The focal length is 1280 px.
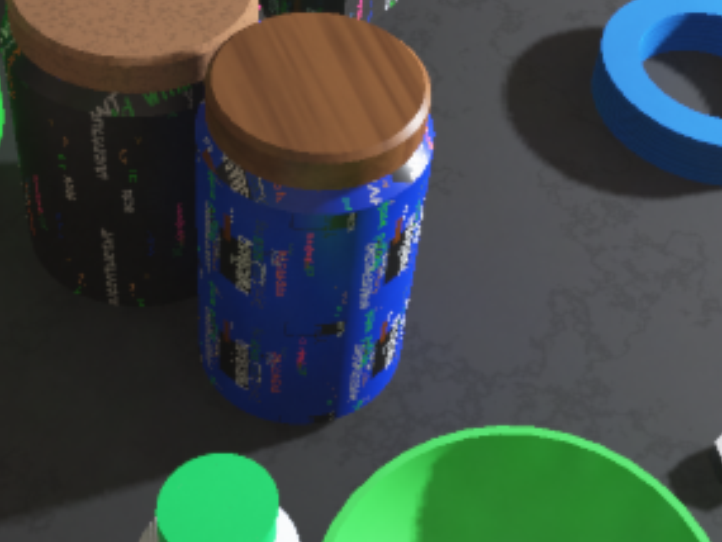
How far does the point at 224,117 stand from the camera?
1.212 feet

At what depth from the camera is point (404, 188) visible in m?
0.383

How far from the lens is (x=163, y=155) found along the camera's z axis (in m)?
0.428

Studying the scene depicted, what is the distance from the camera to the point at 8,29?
43.0 centimetres

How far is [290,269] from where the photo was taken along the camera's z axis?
0.394 m

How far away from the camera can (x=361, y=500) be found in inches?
15.88

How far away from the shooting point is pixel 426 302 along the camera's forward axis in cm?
50.2

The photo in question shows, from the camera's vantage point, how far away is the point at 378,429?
0.464 meters
